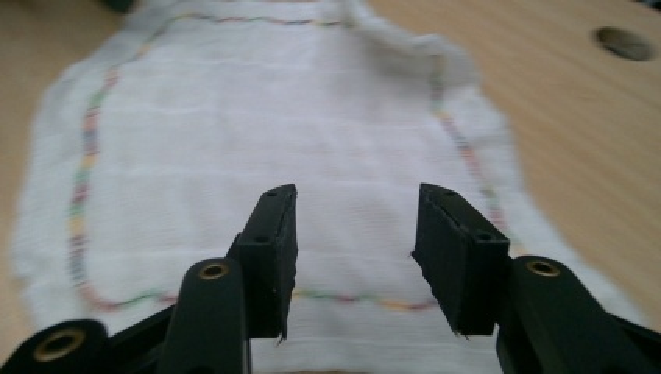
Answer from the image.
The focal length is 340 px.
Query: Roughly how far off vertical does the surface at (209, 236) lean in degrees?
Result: 90
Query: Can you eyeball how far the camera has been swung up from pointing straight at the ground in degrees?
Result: 33
